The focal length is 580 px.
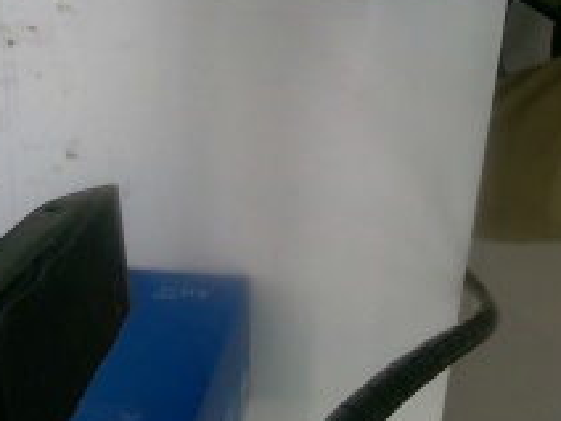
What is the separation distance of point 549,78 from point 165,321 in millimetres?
361

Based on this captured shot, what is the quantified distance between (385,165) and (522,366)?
952mm

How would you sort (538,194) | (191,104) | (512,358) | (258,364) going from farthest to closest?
1. (512,358)
2. (538,194)
3. (258,364)
4. (191,104)

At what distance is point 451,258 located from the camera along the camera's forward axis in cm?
36.4

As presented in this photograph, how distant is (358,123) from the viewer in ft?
1.130

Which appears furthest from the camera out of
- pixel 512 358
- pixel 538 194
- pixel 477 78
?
pixel 512 358

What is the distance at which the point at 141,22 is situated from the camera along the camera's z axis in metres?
0.340

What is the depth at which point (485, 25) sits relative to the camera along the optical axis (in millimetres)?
319

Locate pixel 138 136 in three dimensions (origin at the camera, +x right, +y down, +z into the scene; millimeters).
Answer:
(-88, -47, 363)

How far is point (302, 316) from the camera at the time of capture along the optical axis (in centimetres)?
39.0

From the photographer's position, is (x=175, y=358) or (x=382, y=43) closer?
(x=175, y=358)

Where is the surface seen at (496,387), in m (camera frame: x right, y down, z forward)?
(0.435, 0.356, 1.156)

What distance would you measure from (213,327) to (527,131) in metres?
0.294

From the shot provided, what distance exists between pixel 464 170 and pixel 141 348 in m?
0.212

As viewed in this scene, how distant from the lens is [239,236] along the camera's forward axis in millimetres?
377

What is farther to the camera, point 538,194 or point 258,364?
point 538,194

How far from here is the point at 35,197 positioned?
1.259 feet

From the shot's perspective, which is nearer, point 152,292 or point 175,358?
point 175,358

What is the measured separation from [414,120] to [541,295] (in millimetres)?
886

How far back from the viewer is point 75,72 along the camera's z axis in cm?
35.4

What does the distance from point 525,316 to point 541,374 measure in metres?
0.132

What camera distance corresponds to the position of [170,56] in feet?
1.131

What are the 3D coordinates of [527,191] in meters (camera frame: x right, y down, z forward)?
(0.198, -0.015, 0.449)
